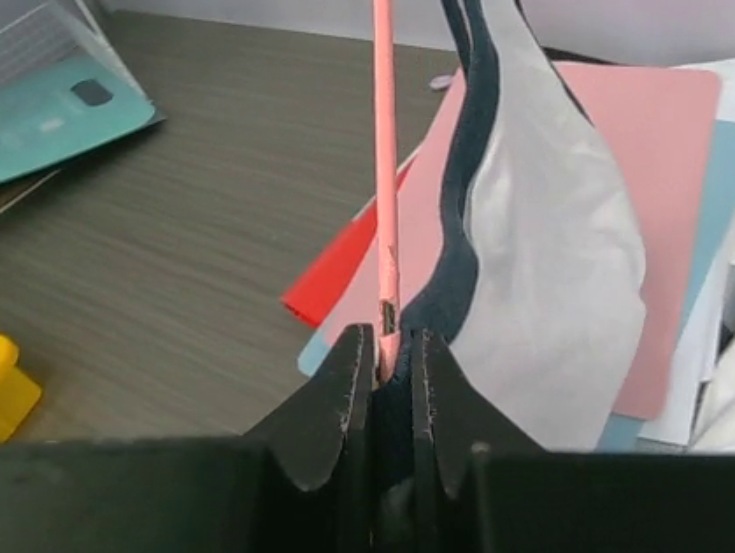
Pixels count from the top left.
Question: How far do you reckon the spot at column 146, row 343 is from the spot at column 718, row 57?
a: 51.8 cm
b: 34.2 cm
Answer: a: 51.8 cm

Question: What's the range from the camera to the spot at column 11, row 39?
a: 51.6 cm
b: 84.6 cm
c: 138.8 cm
Answer: b: 84.6 cm

Question: Estimate the real-world distance between the spot at column 663, row 174 and the spot at column 360, row 401.
a: 43.7 cm
b: 18.4 cm
c: 28.3 cm
d: 11.9 cm
Answer: a: 43.7 cm

Question: From this vantage point, how far off is the spot at column 0, row 362?
a: 9.4 cm
b: 16.5 cm
c: 28.8 cm
d: 50.3 cm
Answer: d: 50.3 cm

Question: What is the direct line distance between the spot at column 11, row 39 and the spot at column 688, row 43?
a: 52.9 cm
b: 110.2 cm
c: 76.4 cm
d: 158.9 cm
Answer: c: 76.4 cm

Question: Depth reading at the spot at column 360, row 401?
a: 5.8 cm
b: 10.1 cm
c: 17.8 cm
d: 31.3 cm
Answer: b: 10.1 cm

Question: What's the z-distance of the spot at column 688, row 43 from the camera?
a: 54.6 cm
b: 95.5 cm
c: 31.2 cm
Answer: a: 54.6 cm

Question: Camera-to-spot at column 663, row 174 range?
a: 19.0 cm
b: 30.0 cm
c: 12.0 cm
d: 47.3 cm
Answer: d: 47.3 cm

